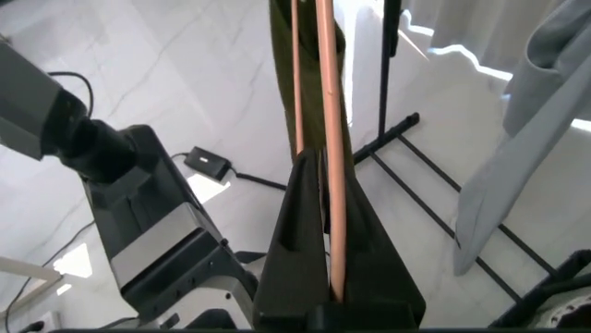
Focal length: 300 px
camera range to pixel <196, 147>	4.6 ft
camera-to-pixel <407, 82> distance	4.6 ft
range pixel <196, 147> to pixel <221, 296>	3.7 ft
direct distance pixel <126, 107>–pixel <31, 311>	3.5 ft
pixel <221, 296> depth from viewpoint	1.2 ft
